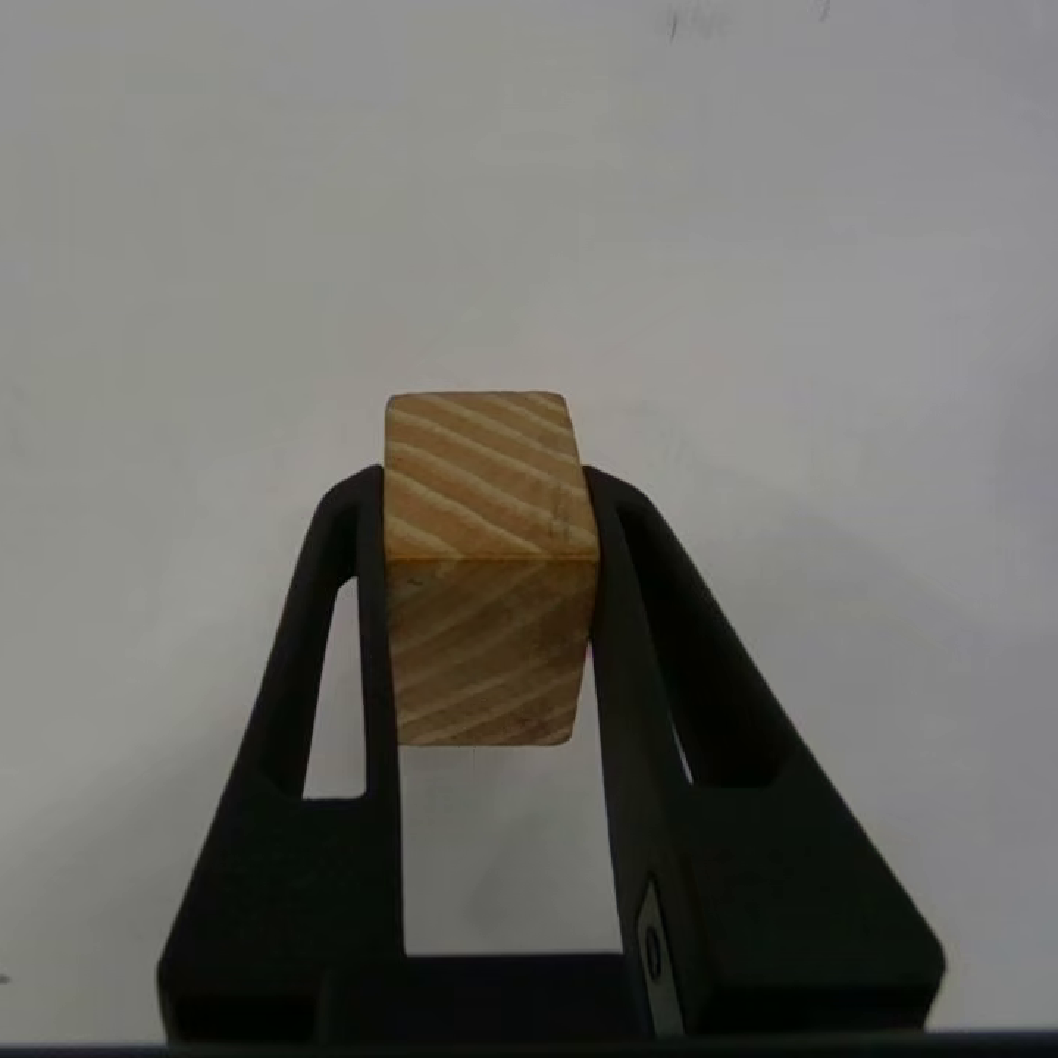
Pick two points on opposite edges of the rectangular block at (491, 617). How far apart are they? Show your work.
Real span ≈ 4.8 cm
Endpoints: (488, 393), (494, 745)
Span in pixels = √((494 - 488)² + (745 - 393)²) = 352 px
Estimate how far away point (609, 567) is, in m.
0.106
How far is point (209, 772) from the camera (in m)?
0.154
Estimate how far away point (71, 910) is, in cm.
15.2
